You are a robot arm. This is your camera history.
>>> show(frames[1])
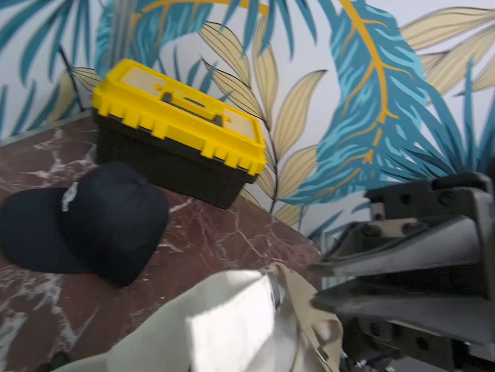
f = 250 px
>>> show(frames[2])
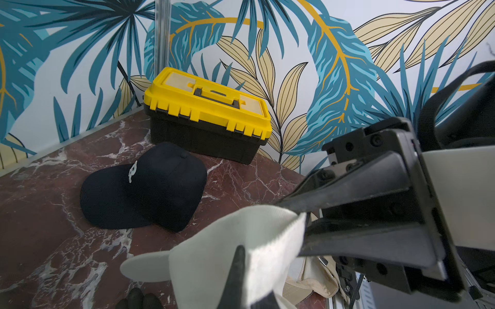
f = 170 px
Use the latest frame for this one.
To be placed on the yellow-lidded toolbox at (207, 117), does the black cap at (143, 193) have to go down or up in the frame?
up
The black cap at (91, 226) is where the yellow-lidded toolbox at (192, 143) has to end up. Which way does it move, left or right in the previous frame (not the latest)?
left
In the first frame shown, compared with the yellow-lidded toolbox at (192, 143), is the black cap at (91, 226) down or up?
down
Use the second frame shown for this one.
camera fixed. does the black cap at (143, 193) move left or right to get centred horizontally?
right
